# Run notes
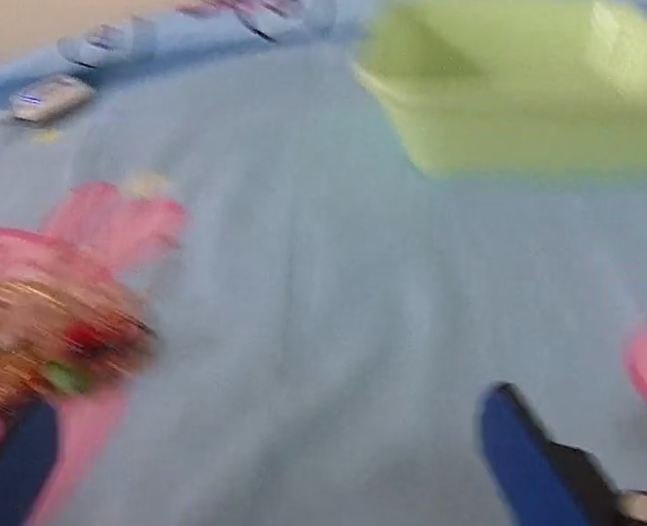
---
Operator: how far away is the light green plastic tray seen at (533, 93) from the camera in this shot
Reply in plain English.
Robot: I'd estimate 19.8 cm.
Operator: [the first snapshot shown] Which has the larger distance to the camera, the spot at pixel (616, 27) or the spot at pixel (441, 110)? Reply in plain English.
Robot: The spot at pixel (616, 27) lies farther out.
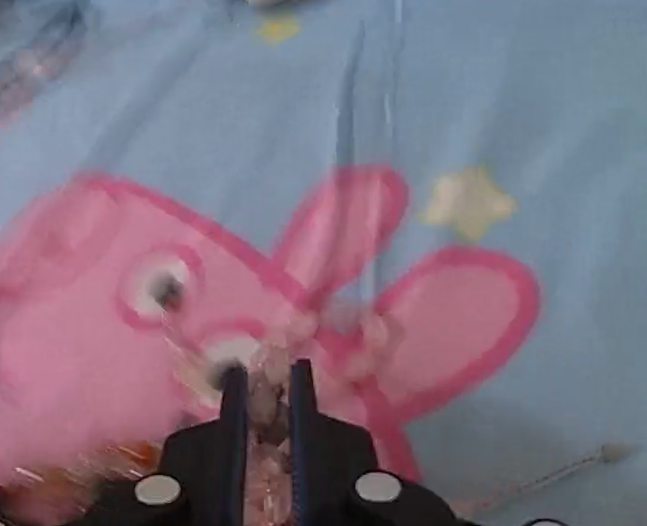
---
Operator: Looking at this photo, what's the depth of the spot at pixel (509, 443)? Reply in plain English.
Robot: Approximately 12.3 cm.
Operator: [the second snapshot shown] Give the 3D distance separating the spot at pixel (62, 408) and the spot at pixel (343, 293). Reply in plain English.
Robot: About 10.0 cm.
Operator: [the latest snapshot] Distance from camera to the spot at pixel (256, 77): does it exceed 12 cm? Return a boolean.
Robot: True
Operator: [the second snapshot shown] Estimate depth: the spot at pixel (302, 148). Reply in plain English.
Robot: Roughly 20.2 cm.
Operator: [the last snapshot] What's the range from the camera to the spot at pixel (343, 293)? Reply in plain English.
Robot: It's 16.1 cm away.
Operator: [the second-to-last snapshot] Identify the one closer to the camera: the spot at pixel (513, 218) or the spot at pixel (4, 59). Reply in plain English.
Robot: Going with the spot at pixel (513, 218).
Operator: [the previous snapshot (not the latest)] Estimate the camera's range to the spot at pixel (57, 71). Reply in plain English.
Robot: 43.3 cm.
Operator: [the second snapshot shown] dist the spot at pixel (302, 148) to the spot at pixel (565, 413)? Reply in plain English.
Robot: Close to 13.1 cm.
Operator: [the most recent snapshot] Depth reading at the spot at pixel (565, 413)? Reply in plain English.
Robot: 12.3 cm.
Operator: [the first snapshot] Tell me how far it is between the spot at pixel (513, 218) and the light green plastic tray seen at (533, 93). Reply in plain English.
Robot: Straight line: 5.8 cm.
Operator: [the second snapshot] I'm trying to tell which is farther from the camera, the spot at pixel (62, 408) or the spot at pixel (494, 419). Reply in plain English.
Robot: The spot at pixel (62, 408) is more distant.
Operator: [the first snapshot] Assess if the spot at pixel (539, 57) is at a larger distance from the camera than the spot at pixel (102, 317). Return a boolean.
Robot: True
